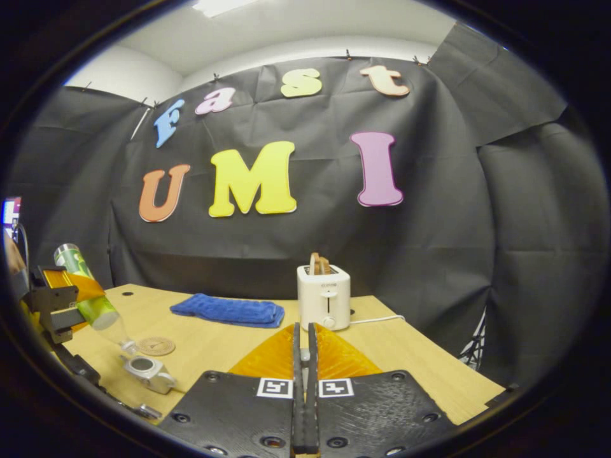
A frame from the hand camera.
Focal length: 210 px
A straight line from the white toaster @ (323, 296) to the folded blue cloth @ (228, 310) would be 32.2 cm long.
For the white toaster @ (323, 296) versus the folded blue cloth @ (228, 310), the deeper object is the folded blue cloth.
The straight-line distance between the wooden table @ (419, 362) and the coaster @ (154, 346) is 56.0 cm.
The estimated distance from the surface at (164, 196) to the surface at (212, 256) is 42.4 cm.
The estimated depth of the surface at (434, 228) from the camera is 57.4 cm.
Between the wooden table @ (419, 362) and the coaster @ (154, 346), the object deeper in the scene is the coaster.
